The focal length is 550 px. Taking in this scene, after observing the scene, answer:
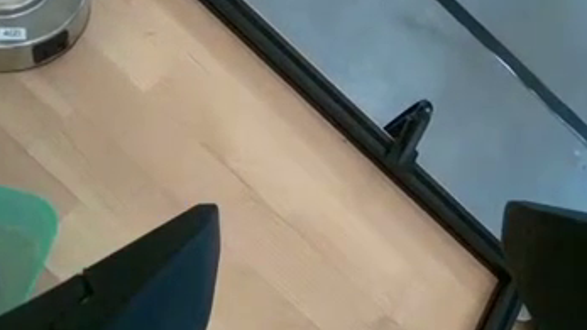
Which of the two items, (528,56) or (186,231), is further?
(528,56)

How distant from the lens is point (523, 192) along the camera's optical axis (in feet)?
5.691

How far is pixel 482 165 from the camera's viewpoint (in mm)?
1705

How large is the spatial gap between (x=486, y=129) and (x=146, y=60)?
150.4 cm

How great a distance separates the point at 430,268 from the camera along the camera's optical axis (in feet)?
1.601

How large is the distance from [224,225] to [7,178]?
0.505ft

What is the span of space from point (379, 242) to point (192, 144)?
18.0 centimetres

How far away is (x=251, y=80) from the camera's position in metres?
0.479

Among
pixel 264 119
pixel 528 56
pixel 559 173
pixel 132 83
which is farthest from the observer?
pixel 528 56

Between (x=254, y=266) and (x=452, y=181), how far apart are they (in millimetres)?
1316

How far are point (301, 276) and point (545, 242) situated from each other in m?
0.361

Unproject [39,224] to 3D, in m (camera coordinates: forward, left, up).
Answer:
(0.324, 0.145, -0.034)

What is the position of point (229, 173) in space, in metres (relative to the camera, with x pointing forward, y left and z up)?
(0.445, 0.051, -0.006)

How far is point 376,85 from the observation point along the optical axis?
1.648 meters

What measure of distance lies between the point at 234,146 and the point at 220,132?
0.016 meters

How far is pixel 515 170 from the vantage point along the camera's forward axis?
5.730 ft

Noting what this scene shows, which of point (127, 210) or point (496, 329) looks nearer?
point (127, 210)

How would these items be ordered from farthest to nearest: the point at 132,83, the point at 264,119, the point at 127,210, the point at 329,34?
the point at 329,34, the point at 264,119, the point at 132,83, the point at 127,210

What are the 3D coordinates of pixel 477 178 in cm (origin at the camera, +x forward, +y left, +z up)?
(168.3, -57.2, -4.1)

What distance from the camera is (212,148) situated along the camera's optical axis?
17.57 inches

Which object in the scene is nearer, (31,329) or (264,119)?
(31,329)

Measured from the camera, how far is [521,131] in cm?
181.3

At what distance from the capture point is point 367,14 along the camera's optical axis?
67.82 inches
